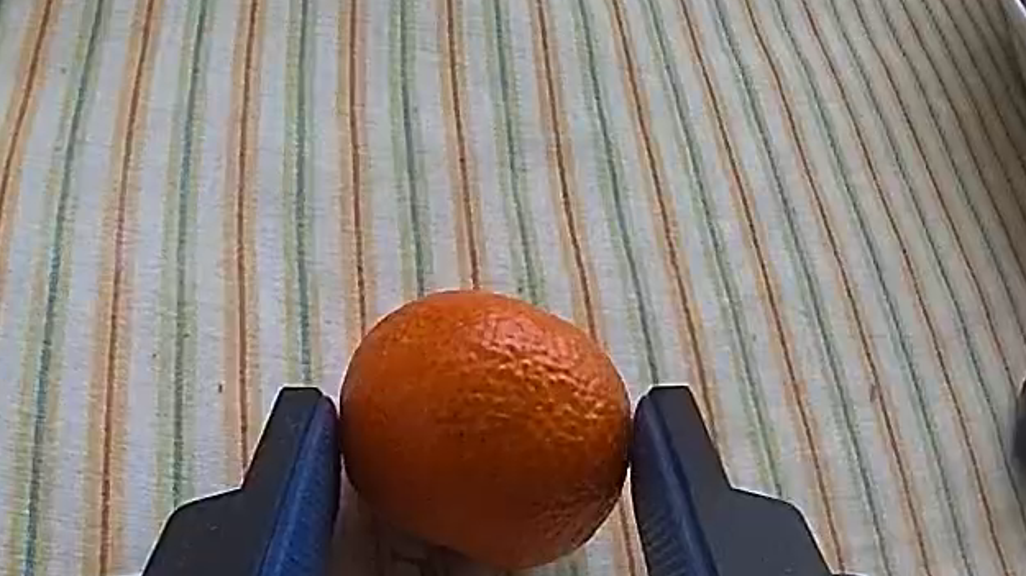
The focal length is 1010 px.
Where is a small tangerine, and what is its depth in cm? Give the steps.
Position in the image: (485, 429)
Edges: (349, 367), (621, 484)
Apparent size = √((621 - 349)² + (484 - 367)²) = 296 px
True size ≈ 3.4 cm
Depth = focal length × true size / apparent size = 1010 × 3.4 / 296 = 11.6 cm
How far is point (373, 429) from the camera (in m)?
0.112
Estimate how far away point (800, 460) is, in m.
0.152
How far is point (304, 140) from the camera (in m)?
0.161
